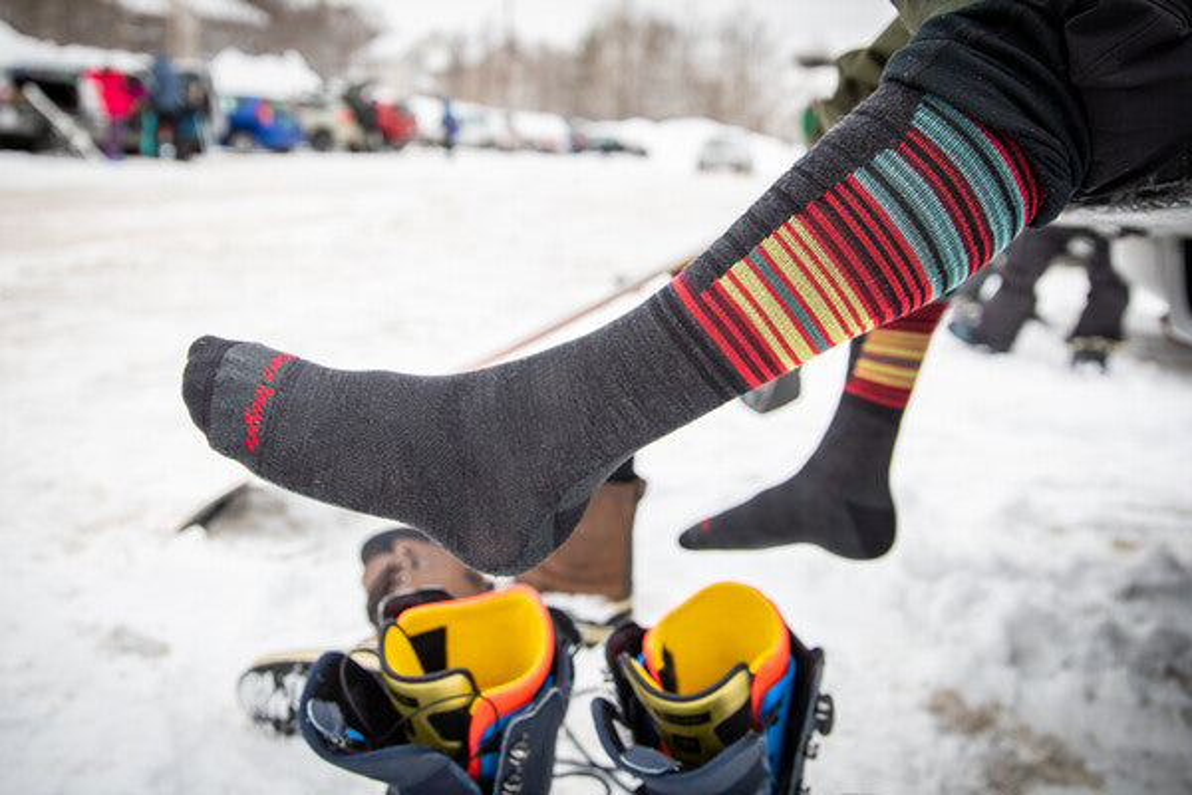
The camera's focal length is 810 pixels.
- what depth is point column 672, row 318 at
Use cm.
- Relative to the camera, point column 672, row 318 sits at a depth of 48.7cm.
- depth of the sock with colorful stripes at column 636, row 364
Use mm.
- Measured from the camera, the sock with colorful stripes at column 636, row 364 is 490mm away.
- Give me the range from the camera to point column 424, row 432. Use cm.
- The depth of point column 424, row 432 is 55.4cm.
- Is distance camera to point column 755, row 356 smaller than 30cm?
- no
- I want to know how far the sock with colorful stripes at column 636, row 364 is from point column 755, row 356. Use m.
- Measured in 3D, the distance from the sock with colorful stripes at column 636, row 364 to point column 755, row 356 is 0.071m.
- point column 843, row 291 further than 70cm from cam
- no
